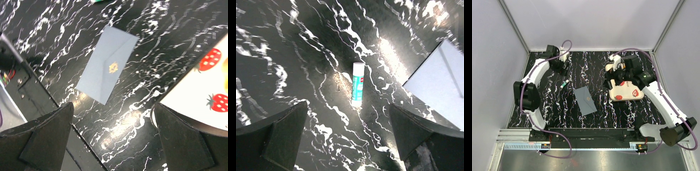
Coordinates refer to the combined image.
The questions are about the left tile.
| the envelope near (x=106, y=69) lateral offset from jaws (cm) | left: 2.2 |
| end effector approach distance the envelope near (x=106, y=69) (cm) | 22.7 |
